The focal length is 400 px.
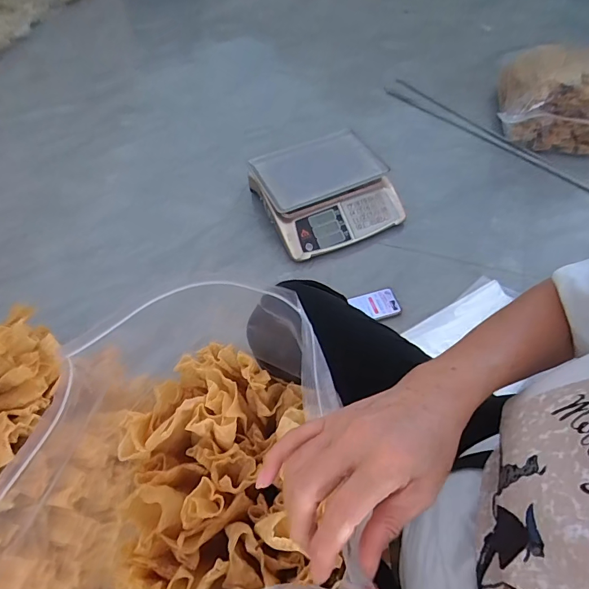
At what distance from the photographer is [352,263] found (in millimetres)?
1007

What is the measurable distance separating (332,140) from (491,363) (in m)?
0.965

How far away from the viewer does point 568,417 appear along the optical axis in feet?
0.819

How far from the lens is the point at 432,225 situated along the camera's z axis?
3.526 feet

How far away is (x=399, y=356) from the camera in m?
0.452

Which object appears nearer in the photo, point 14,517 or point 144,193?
point 14,517

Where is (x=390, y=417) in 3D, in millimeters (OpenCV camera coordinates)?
(60, 77, 248)

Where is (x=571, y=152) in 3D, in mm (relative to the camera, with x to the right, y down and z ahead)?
(804, -413, 1175)

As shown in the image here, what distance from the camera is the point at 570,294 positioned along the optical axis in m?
0.343

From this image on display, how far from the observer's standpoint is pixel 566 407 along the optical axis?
0.254m

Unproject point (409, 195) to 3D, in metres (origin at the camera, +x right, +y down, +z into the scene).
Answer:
(0.316, -0.272, 1.111)

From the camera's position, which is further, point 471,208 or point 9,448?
point 471,208

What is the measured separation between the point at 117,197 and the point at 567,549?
127.7cm

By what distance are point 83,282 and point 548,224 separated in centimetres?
125.0

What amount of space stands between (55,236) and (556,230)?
4.636ft

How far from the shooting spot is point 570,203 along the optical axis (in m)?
1.109

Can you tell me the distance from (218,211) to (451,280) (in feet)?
2.165

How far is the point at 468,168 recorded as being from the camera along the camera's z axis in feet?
3.905

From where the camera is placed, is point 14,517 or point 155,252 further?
point 155,252

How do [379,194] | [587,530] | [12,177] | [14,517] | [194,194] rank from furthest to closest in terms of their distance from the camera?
1. [12,177]
2. [194,194]
3. [379,194]
4. [14,517]
5. [587,530]

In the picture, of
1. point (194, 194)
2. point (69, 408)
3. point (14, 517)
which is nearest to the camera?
point (14, 517)

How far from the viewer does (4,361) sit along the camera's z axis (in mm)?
630

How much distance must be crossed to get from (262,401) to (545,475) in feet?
0.915
